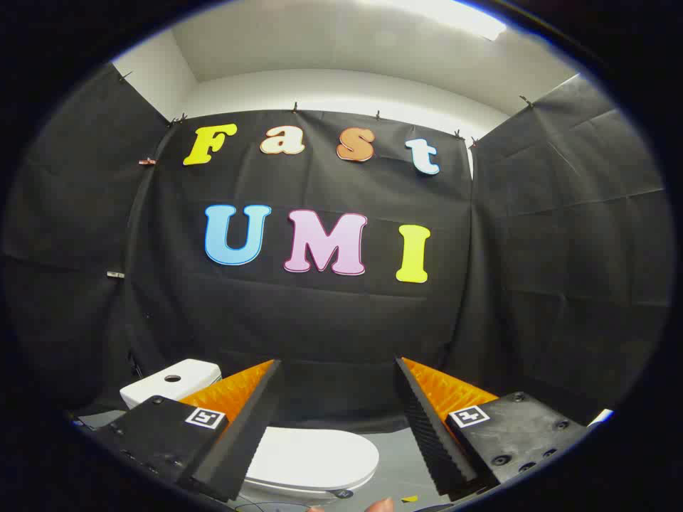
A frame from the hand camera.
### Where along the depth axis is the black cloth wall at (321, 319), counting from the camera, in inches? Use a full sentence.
The camera is separated from the black cloth wall at (321, 319) by 37.9 inches.

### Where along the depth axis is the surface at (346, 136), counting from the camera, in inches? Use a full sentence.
The camera is separated from the surface at (346, 136) by 45.8 inches.

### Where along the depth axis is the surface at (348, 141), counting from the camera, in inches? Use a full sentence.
The camera is separated from the surface at (348, 141) by 45.5 inches.

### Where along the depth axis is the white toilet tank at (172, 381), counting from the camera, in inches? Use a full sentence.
The camera is separated from the white toilet tank at (172, 381) by 16.4 inches.

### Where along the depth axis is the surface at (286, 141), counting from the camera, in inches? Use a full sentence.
The camera is separated from the surface at (286, 141) by 44.7 inches.

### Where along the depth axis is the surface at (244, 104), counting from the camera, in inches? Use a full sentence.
The camera is separated from the surface at (244, 104) by 47.2 inches.

